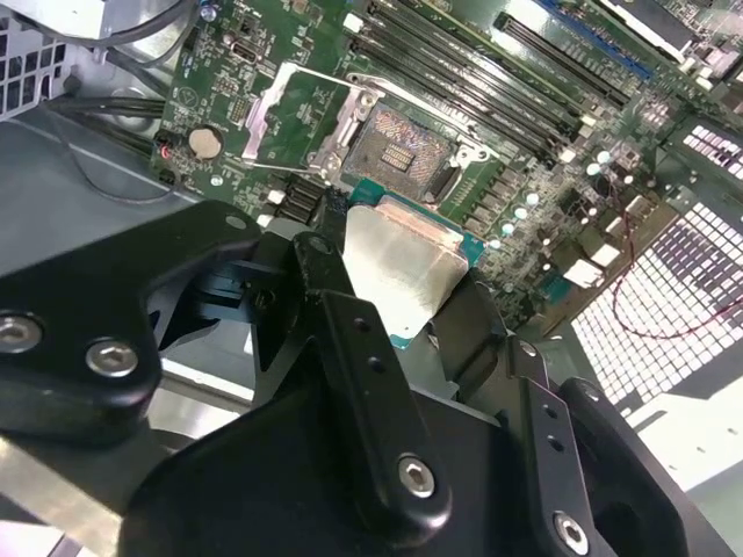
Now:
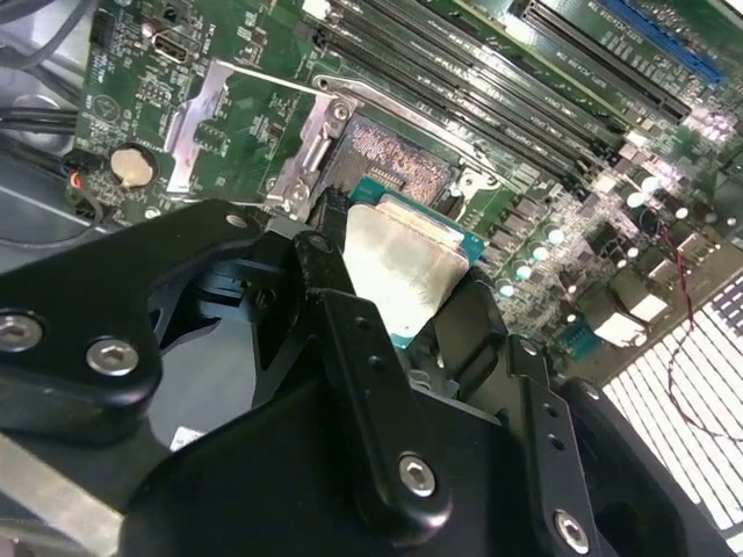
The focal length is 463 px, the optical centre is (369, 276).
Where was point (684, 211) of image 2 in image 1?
[630, 178]
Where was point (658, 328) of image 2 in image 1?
[613, 272]
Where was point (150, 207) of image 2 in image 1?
[214, 175]
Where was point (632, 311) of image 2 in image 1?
[592, 258]
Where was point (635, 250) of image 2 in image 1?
[594, 209]
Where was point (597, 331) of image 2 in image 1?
[566, 274]
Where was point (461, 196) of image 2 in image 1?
[458, 167]
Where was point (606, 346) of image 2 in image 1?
[574, 289]
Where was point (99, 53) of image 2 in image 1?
[186, 56]
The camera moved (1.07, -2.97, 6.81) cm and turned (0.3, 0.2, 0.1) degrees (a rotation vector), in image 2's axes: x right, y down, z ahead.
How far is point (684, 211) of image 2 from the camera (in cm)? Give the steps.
Same point in image 1: (630, 178)
Lens distortion: small
With the camera's turn undone = (630, 178) rotated by (-0.3, -0.2, -0.1) degrees = (627, 180)
Parallax in x = 627 - 684 = -57 px
Pixels from centre = 627 - 369 = 258 px
Depth = (focal length × move right - pixels from centre × move ahead) / parallax = (463 × 1.07 - 258 × 6.81) / (-57) = (495.41 - 1756.98) / (-57) = -1261.57 / (-57) = 22.1 cm
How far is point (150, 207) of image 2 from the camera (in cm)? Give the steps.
Same point in image 1: (214, 175)
Lens distortion: small
With the camera's turn undone = (214, 175) rotated by (-0.3, -0.2, -0.1) degrees = (212, 178)
Parallax in x = 212 - 150 = 62 px
Pixels from centre = 212 - 369 = -157 px
Depth = (focal length × move right - pixels from centre × move ahead) / parallax = (463 × 1.07 - (-157) × 6.81) / 62 = (495.41 - (-1069.17)) / 62 = 1564.58 / 62 = 25.2 cm
